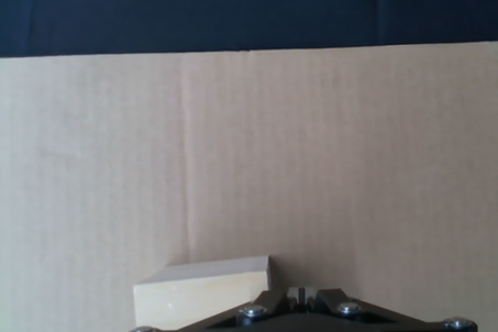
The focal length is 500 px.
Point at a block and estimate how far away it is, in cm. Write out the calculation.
Position in the image: (203, 288)
Edges: (134, 302), (269, 286)
Apparent span = √((269 - 134)² + (302 - 286)²) = 136 px
Actual span ≈ 6.1 cm
Depth = focal length · actual span / apparent span = 500 · 6.1 / 136 = 22.4 cm
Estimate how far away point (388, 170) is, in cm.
29.8
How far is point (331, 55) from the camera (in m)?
0.302
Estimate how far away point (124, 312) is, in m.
0.281
